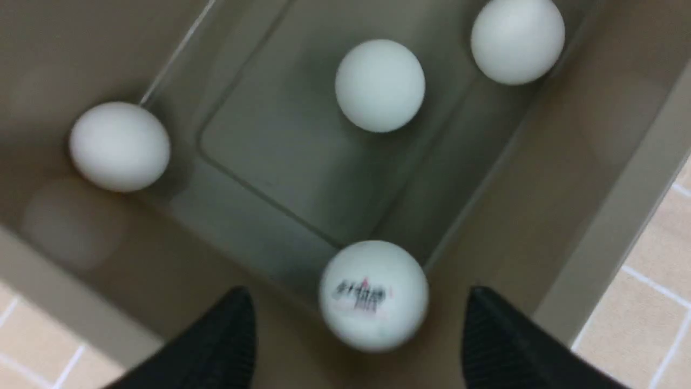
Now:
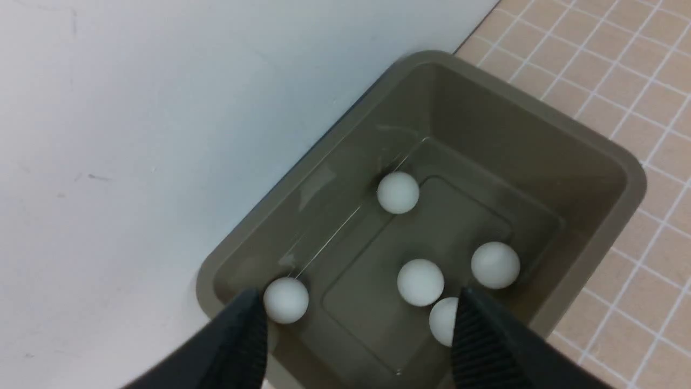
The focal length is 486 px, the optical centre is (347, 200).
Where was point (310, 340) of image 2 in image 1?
[187, 215]
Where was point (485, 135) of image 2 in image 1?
out of view
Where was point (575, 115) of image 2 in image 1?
out of view
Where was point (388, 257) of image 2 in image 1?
[314, 48]
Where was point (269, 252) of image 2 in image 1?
[49, 49]
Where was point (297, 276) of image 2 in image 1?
[142, 101]
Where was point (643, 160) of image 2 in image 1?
out of view
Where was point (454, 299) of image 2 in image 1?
[450, 110]
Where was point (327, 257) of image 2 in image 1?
[198, 60]
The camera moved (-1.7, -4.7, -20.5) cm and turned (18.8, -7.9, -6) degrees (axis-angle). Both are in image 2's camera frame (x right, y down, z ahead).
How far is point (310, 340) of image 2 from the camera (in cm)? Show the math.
In image 1: (187, 215)
Lens distortion: small
Without the rotation = (187, 215) rotated by (-18.8, 7.9, 6) degrees = (242, 364)
Shift in x = 242 - 310 = -68 px
Pixels from centre = 242 - 347 = -105 px
Depth = (focal length * move right - pixels from centre * move ahead) / shift = (486 * (-1.7) - (-105) * (-20.5)) / (-68) = (-826.2 - 2152.5) / (-68) = -2978.7 / (-68) = 43.8 cm
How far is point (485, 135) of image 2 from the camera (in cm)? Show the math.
In image 1: out of view, so can't triangulate
Estimated depth: about 46.2 cm
